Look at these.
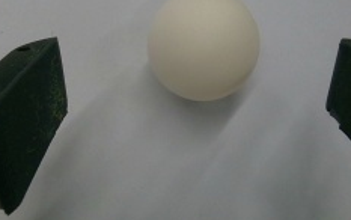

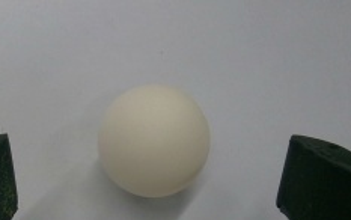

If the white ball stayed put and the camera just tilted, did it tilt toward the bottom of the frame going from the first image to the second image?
no
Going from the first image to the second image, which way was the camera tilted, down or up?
up
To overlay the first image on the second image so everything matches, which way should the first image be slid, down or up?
down
